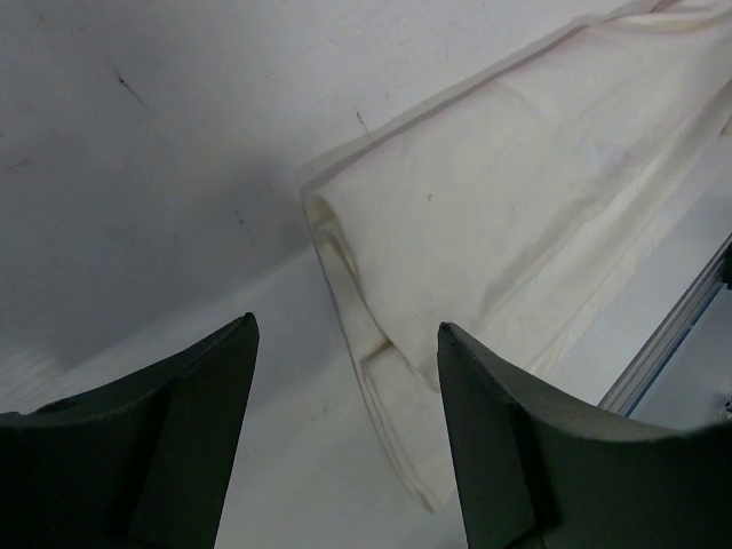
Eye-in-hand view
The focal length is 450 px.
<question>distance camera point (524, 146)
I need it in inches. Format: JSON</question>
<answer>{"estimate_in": 9.6}</answer>
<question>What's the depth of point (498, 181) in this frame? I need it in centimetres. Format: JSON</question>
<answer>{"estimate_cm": 23.9}</answer>
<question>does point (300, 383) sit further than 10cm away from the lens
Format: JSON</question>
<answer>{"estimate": true}</answer>
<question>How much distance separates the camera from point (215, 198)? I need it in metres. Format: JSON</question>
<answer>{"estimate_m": 0.156}</answer>
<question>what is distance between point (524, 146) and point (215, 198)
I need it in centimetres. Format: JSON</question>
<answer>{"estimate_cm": 17.1}</answer>
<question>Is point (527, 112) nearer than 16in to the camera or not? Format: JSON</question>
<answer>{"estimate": true}</answer>
